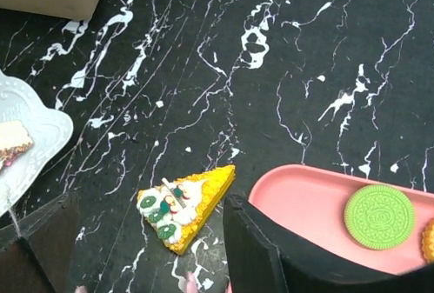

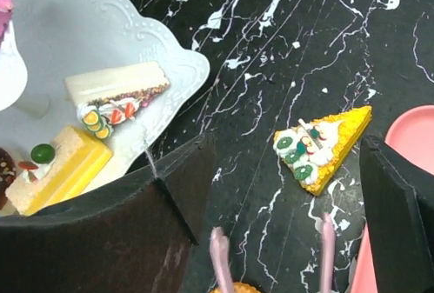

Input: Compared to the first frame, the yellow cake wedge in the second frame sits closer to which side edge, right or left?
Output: Right.
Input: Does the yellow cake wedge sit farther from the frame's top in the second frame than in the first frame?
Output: No.
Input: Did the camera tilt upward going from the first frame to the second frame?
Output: No.
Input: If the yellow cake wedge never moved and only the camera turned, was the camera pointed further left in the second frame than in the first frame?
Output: Yes.
